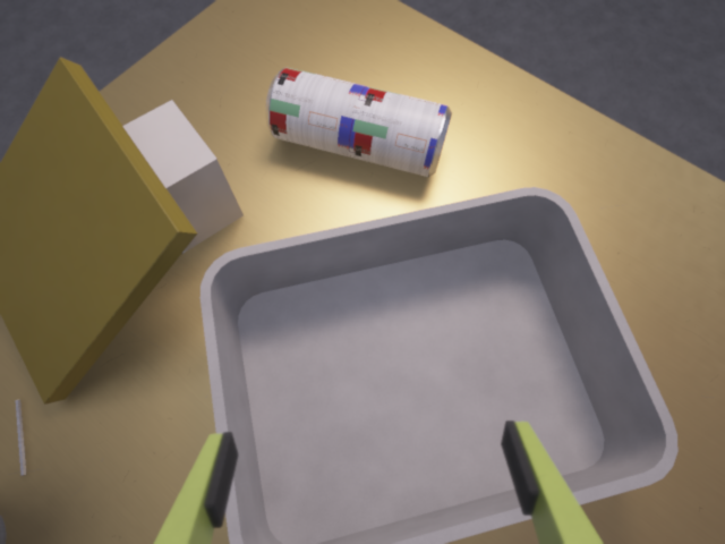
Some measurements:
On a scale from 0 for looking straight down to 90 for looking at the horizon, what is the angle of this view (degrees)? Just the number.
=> 22
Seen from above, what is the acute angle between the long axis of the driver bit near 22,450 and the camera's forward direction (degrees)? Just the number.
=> 20
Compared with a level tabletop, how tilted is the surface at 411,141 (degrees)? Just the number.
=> 46
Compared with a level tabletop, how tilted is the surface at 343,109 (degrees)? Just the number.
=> 24
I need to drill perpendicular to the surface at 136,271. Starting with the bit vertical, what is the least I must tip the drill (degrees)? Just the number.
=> 33
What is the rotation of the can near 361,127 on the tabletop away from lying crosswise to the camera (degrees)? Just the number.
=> 17
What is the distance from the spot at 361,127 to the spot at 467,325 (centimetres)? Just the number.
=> 15.9
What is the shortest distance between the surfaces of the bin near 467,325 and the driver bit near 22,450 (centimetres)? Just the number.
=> 13.5
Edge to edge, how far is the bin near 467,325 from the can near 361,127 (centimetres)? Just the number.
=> 5.0
